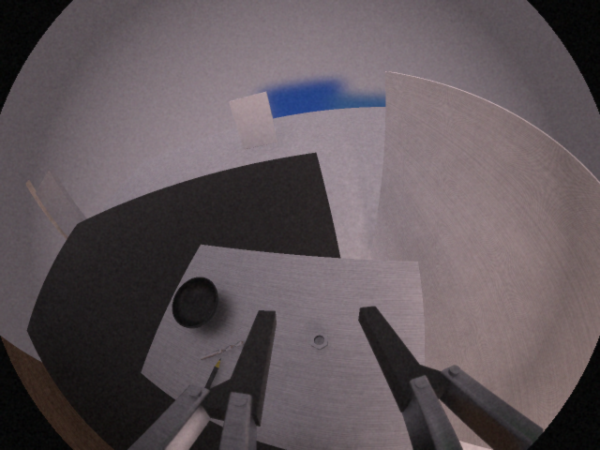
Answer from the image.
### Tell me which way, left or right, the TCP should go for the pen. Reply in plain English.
Left for the pen.

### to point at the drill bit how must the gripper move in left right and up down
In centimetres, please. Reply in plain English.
That's 14.4 centimetres left and 19.1 centimetres down.

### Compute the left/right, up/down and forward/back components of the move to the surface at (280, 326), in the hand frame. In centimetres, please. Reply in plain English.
Head 4.1 centimetres left, 15.0 centimetres down and 18.9 centimetres forward.

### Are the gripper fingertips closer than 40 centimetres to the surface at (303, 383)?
Yes.

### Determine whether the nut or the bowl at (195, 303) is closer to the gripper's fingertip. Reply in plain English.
The nut sits closer.

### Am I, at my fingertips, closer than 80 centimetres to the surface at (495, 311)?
Yes.

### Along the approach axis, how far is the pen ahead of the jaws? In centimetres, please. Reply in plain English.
11.6 centimetres forward.

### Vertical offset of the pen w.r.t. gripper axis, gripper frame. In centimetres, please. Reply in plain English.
I'd say 22.0 centimetres down.

